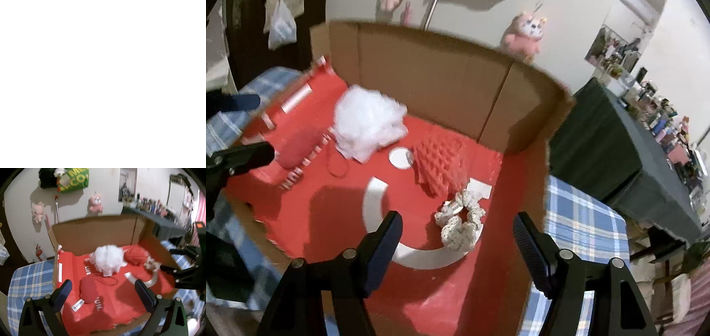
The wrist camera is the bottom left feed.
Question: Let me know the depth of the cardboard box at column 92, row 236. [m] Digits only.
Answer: 0.246

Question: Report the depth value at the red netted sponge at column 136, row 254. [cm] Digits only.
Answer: 24.0

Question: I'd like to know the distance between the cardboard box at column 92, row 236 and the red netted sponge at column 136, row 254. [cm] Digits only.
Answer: 15.3

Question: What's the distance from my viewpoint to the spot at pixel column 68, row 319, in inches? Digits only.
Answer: 4.6

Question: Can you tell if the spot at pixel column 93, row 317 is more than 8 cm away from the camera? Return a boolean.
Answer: True

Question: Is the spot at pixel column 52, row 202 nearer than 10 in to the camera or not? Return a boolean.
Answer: False

